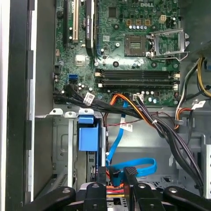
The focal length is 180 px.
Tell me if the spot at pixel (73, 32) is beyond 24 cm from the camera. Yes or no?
yes
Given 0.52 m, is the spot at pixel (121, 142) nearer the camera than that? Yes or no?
yes
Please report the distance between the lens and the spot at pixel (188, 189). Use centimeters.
around 30.7 cm
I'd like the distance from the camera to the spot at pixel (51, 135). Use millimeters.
around 341 mm
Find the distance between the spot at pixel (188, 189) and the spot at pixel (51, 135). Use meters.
around 0.271 m
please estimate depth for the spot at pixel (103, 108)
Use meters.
around 0.278 m
